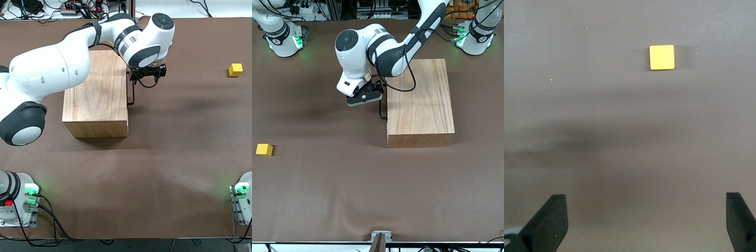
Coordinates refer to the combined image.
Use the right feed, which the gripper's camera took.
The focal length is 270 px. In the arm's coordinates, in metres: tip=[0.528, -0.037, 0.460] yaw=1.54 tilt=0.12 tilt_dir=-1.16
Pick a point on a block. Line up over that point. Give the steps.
Block: pixel (663, 58)
Where the gripper would land: (680, 90)
Gap right in the picture ~ -0.034 m
Gap up in the picture ~ 0.075 m
Picture right, in the arm's axes = (cos(yaw), sin(yaw)) = (cos(1.54), sin(1.54)) = (0.031, 1.000)
Picture up, in the arm's axes = (-sin(yaw), cos(yaw)) = (-1.000, 0.031)
Move = gap right * picture right + gap up * picture up = -0.034 * (0.031, 1.000) + 0.075 * (-1.000, 0.031) = (-0.076, -0.032) m
Goal = tip + move = (0.528, -0.037) + (-0.076, -0.032) = (0.452, -0.069) m
Distance to move = sqrt((-0.076)**2 + (-0.032)**2) = 0.082 m
Lined up before moving (within 0.02 m)? 0.082 >= 0.02, so no
